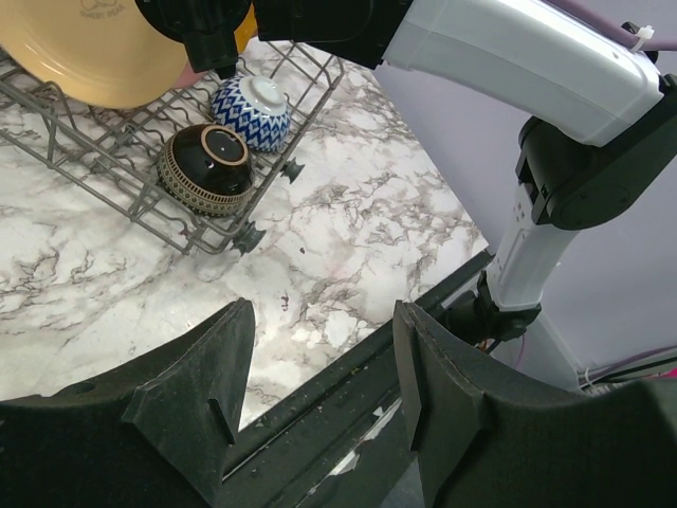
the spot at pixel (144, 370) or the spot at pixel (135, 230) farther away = the spot at pixel (135, 230)
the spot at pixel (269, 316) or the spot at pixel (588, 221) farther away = the spot at pixel (269, 316)
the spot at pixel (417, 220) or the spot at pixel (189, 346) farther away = the spot at pixel (417, 220)
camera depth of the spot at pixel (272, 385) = 43.4cm
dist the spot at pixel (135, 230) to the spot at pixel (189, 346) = 37.4cm
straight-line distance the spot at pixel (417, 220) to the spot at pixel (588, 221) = 40.4cm
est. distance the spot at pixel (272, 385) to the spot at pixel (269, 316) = 7.7cm
